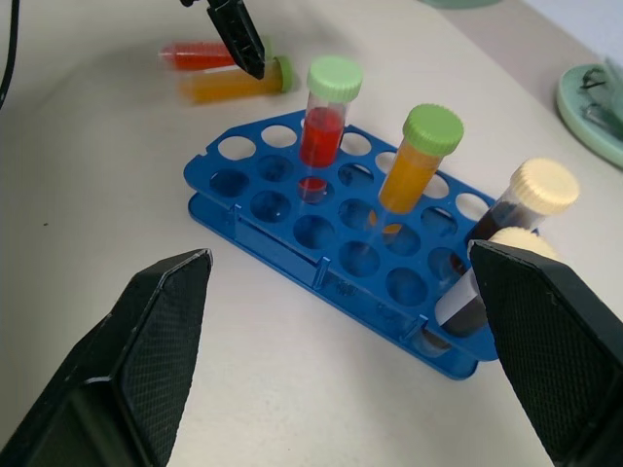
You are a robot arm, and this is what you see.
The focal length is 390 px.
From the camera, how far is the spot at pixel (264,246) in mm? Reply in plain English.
The distance between the camera and the spot at pixel (264,246) comes out to 272 millimeters.

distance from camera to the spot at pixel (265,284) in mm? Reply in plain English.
The distance between the lens and the spot at pixel (265,284) is 282 millimeters.

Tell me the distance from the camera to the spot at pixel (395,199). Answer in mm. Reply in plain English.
The distance between the camera and the spot at pixel (395,199) comes out to 269 millimeters.

